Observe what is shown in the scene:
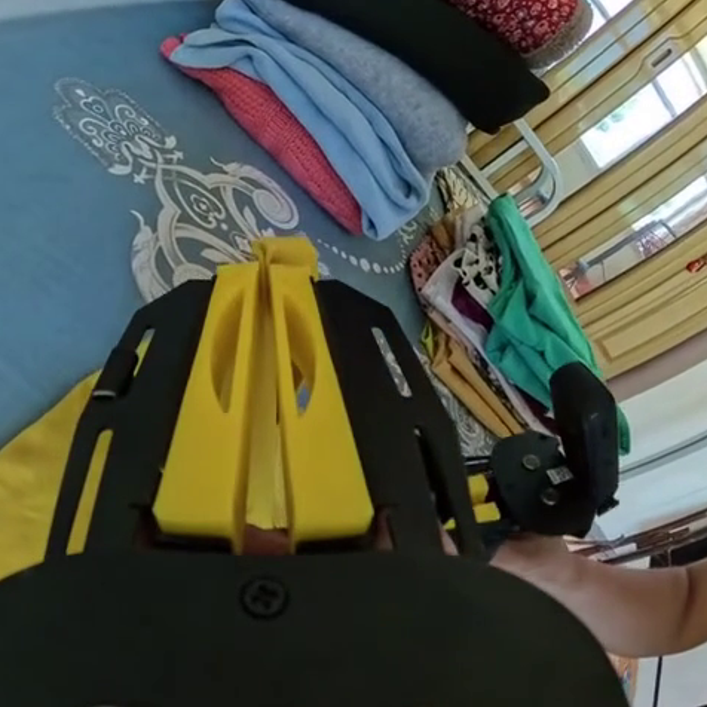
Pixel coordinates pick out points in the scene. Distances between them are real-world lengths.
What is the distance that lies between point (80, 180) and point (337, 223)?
0.33m

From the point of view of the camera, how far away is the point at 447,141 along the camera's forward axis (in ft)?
1.40

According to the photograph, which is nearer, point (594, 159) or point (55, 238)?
point (55, 238)

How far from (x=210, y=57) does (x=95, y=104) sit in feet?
0.48

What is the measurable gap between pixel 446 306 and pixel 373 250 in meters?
0.12

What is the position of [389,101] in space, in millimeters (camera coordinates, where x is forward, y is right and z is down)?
(403, 50, -268)

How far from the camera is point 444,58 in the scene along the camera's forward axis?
36.9 cm

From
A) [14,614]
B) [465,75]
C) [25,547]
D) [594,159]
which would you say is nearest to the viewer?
[14,614]

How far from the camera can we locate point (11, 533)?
6.31 inches

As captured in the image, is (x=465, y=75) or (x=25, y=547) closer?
(x=25, y=547)

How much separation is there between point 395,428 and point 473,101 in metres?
0.45

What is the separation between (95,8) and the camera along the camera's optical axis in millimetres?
330

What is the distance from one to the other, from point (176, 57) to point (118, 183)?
0.21 meters

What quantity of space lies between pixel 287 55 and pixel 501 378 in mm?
480

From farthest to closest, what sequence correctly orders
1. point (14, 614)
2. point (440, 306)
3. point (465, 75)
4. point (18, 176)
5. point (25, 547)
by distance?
1. point (440, 306)
2. point (465, 75)
3. point (18, 176)
4. point (25, 547)
5. point (14, 614)

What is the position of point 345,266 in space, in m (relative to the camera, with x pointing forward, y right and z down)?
(0.496, -0.009, -0.103)

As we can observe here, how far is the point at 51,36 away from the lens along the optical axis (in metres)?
0.27

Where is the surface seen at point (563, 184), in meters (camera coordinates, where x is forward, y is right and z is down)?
(1.248, 0.723, -0.521)

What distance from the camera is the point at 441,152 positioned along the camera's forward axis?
434 millimetres

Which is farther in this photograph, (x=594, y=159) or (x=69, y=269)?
(x=594, y=159)

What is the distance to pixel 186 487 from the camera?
0.218 ft

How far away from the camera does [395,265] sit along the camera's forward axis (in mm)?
589

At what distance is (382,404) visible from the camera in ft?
0.28
